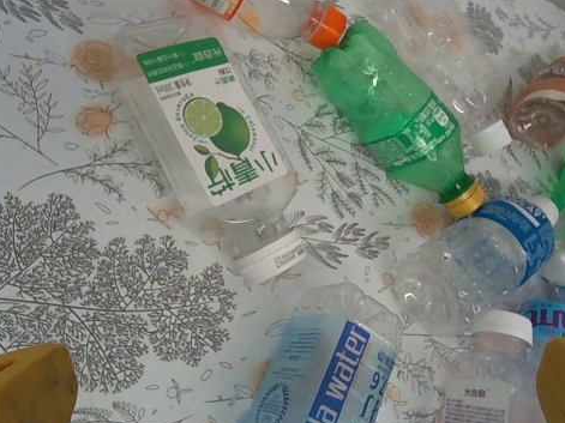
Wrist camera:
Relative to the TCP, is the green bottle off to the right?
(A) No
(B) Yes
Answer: (B)
